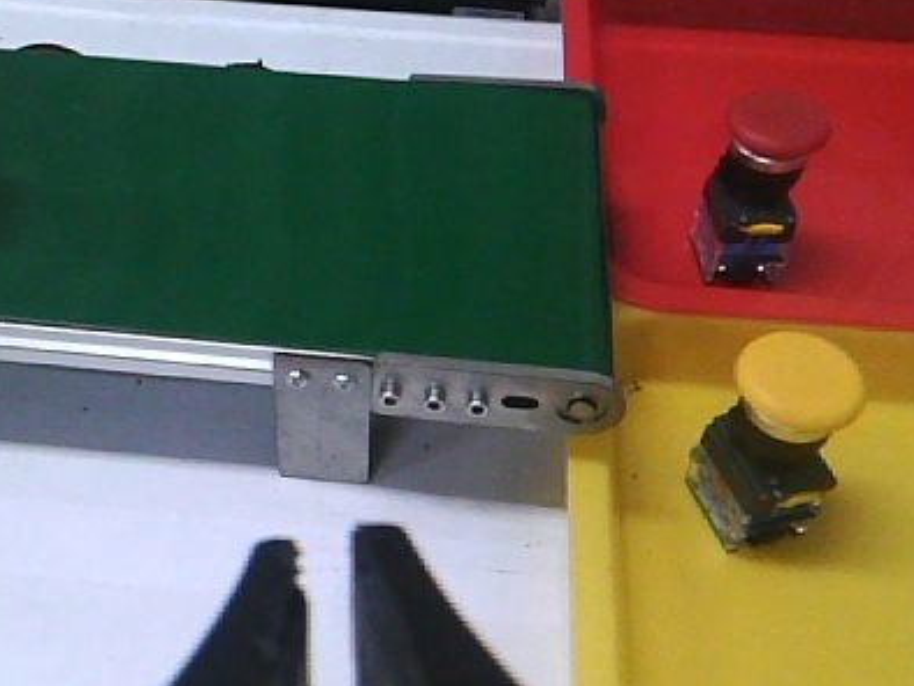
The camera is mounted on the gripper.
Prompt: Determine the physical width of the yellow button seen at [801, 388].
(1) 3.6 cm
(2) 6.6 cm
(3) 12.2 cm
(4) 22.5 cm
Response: 1

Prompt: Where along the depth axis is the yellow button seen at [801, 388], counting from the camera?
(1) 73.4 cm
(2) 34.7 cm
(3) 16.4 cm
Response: 2

